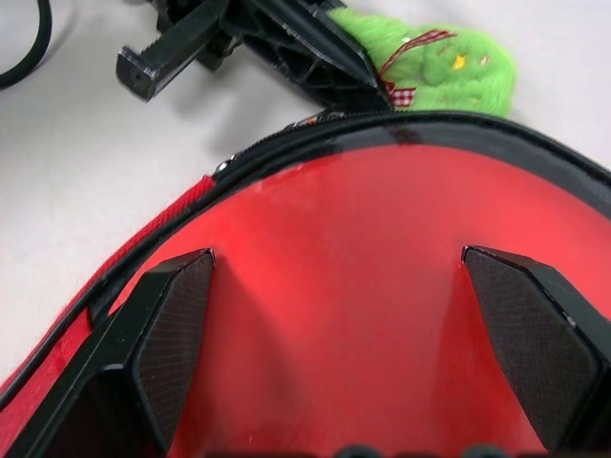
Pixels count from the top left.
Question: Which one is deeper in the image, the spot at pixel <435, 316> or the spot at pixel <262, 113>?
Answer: the spot at pixel <262, 113>

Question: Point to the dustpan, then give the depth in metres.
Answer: no dustpan in view

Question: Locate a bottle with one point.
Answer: not visible

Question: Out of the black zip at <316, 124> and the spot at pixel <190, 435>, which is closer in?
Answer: the spot at pixel <190, 435>

